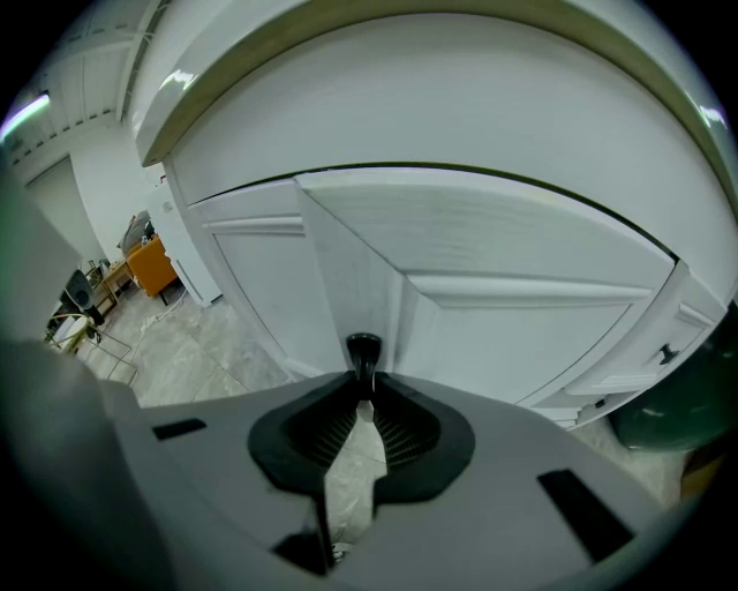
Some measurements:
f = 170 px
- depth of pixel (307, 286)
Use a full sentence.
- The image puts pixel (307, 286) at a depth of 7.7 in.
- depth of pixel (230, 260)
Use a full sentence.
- The image puts pixel (230, 260) at a depth of 8.8 in.
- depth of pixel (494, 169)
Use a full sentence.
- The image puts pixel (494, 169) at a depth of 2.9 in.
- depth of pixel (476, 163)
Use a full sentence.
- The image puts pixel (476, 163) at a depth of 2.8 in.
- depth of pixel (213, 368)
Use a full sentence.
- The image puts pixel (213, 368) at a depth of 24.9 in.
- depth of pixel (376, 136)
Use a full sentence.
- The image puts pixel (376, 136) at a depth of 3.1 in.
